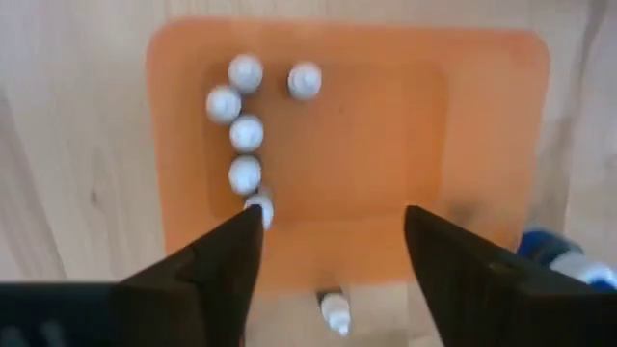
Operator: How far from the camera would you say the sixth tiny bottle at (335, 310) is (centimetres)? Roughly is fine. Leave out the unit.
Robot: 20
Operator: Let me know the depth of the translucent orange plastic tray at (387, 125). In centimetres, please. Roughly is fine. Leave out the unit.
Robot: 21
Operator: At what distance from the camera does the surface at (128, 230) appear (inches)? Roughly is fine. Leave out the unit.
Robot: 8
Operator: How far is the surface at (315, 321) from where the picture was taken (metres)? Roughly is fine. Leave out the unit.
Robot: 0.24
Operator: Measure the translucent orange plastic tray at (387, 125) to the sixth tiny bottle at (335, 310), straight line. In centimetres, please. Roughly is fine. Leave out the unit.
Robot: 13
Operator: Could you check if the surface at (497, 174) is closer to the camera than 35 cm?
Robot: yep
